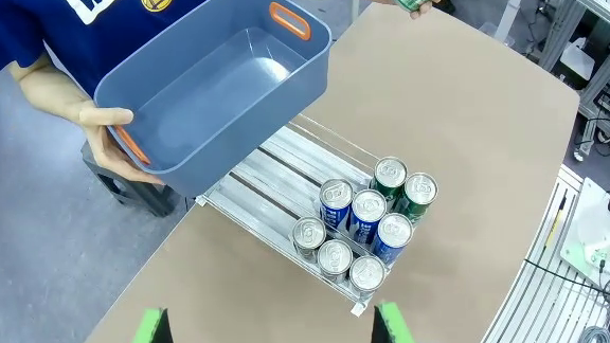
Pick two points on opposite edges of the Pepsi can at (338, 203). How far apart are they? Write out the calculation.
Real size ≈ 4.4 cm
Edges: (321, 203), (351, 203)
Apparent size = 351 - 321 = 30 px
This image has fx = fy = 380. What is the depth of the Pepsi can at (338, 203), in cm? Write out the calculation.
Depth = focal length * real size / apparent size = 380 * 4.4 / 30 = 55.7 cm
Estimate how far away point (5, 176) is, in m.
1.96
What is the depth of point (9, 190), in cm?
192.0
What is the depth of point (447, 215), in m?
0.67
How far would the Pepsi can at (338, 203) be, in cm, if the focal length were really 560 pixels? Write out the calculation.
Depth = focal length * real size / apparent size = 560 * 4.4 / 30 = 82.1 cm
